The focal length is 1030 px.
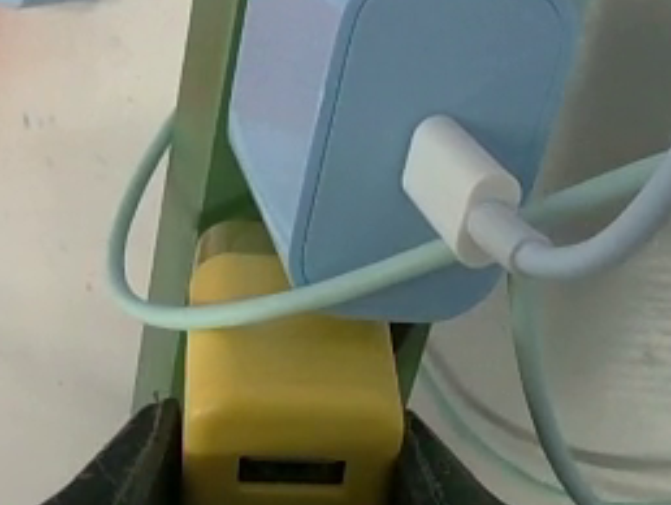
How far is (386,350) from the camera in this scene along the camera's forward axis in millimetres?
128

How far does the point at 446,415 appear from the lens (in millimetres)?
238

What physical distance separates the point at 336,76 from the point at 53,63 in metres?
0.249

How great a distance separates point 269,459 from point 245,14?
0.186 ft

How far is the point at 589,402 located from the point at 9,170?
0.814ft

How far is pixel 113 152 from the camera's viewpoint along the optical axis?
32.1 cm

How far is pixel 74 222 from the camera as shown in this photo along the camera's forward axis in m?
0.351

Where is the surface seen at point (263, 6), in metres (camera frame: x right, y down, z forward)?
(-0.009, -0.030, 0.127)

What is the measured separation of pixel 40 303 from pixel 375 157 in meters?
0.295

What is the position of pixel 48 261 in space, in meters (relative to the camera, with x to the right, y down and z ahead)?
(-0.105, 0.004, 0.371)

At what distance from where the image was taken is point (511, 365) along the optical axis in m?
0.223

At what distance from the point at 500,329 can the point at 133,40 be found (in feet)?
0.477

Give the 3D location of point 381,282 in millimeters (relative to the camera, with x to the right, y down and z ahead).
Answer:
(5, 4, 117)

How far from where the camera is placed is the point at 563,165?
203 mm

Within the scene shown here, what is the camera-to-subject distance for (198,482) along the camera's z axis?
0.396 ft

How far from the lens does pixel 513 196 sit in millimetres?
103

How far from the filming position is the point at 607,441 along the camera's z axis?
209 millimetres

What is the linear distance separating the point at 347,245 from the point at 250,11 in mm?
35
